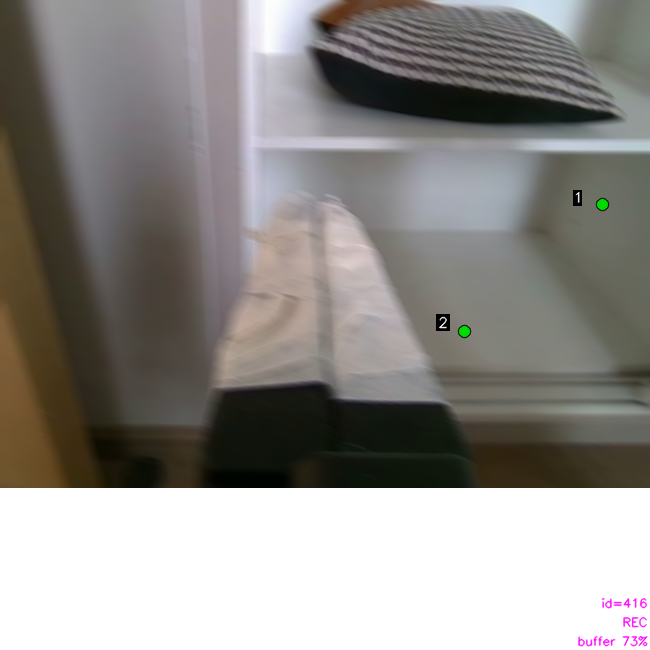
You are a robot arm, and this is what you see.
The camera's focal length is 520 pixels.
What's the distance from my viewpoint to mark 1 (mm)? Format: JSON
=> {"value_mm": 1174}
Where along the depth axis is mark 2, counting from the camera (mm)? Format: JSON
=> {"value_mm": 1071}
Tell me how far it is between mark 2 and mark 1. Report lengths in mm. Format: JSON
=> {"value_mm": 415}
